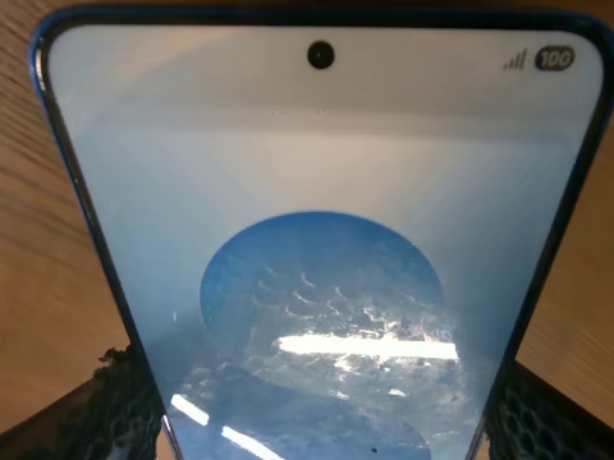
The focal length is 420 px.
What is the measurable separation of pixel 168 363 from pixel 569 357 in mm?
128

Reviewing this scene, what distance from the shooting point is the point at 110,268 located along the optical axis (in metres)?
0.076

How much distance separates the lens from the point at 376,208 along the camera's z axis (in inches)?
2.58

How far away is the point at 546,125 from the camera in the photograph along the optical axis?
0.055 m

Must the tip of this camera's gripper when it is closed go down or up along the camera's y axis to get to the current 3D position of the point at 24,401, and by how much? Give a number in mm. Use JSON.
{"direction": "down", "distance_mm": 31}

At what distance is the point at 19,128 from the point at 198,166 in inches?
2.27

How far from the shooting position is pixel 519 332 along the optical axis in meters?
0.076

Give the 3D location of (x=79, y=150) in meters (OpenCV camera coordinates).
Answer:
(-0.035, -0.012, 0.065)

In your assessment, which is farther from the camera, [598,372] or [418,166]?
[598,372]

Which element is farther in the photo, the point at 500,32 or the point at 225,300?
the point at 225,300

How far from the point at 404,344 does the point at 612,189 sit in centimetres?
6.7

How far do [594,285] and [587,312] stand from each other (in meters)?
0.011

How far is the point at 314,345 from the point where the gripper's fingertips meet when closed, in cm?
1.8

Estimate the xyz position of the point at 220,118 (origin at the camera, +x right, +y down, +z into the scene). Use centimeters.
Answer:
(-1.2, -1.6, 6.1)

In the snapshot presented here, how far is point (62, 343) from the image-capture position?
13.9cm

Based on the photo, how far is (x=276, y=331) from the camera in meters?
0.081

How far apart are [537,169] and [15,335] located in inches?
6.14

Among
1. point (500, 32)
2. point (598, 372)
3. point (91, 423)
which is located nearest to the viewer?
point (500, 32)

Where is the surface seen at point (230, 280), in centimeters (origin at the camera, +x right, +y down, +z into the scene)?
(-1.3, 0.9, 7.5)

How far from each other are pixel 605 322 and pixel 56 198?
161mm

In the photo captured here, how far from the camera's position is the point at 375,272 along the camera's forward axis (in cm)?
7.2

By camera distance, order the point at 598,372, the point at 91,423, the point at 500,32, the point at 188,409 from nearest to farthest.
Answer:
the point at 500,32
the point at 91,423
the point at 188,409
the point at 598,372

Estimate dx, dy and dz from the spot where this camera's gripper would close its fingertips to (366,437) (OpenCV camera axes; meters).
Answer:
(0.009, 0.015, 0.000)

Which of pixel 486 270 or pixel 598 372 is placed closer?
pixel 486 270

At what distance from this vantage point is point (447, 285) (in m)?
0.072

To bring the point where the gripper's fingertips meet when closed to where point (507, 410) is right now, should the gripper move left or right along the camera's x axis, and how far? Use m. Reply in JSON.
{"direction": "right", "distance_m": 0.036}

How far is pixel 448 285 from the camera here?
0.236 feet
